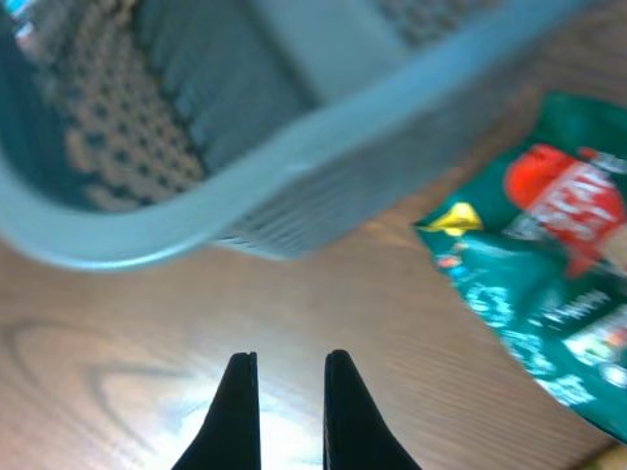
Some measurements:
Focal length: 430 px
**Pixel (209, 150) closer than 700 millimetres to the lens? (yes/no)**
yes

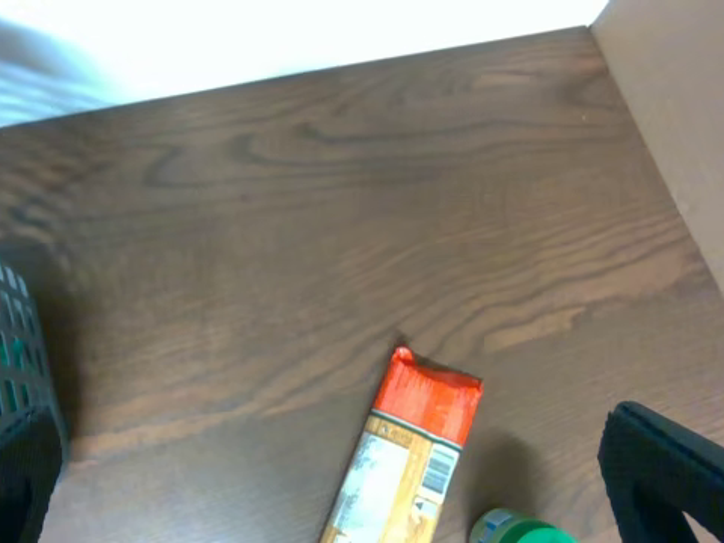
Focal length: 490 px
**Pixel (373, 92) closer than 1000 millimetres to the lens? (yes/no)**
yes

